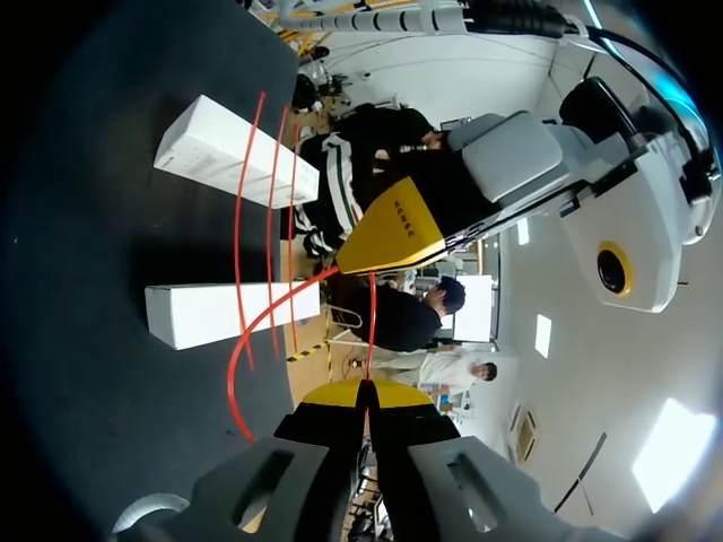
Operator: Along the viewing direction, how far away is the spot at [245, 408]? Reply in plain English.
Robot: The spot at [245, 408] lies at roughly 0.36m from the camera.
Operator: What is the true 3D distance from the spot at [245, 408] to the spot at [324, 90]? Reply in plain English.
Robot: The distance from the spot at [245, 408] to the spot at [324, 90] is 2.58m.
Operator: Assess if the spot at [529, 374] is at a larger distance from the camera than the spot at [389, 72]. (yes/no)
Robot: yes
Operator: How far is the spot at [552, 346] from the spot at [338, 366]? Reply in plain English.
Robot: As the crow flies, the spot at [552, 346] to the spot at [338, 366] is 2.82m.
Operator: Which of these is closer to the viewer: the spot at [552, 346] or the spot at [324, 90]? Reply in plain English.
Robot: Of the spot at [552, 346] and the spot at [324, 90], nearest the camera position is the spot at [324, 90].
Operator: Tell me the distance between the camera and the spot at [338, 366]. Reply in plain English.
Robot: The depth of the spot at [338, 366] is 2.34m.
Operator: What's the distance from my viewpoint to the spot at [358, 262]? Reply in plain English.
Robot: Seen from the camera, the spot at [358, 262] lies at a depth of 0.10m.
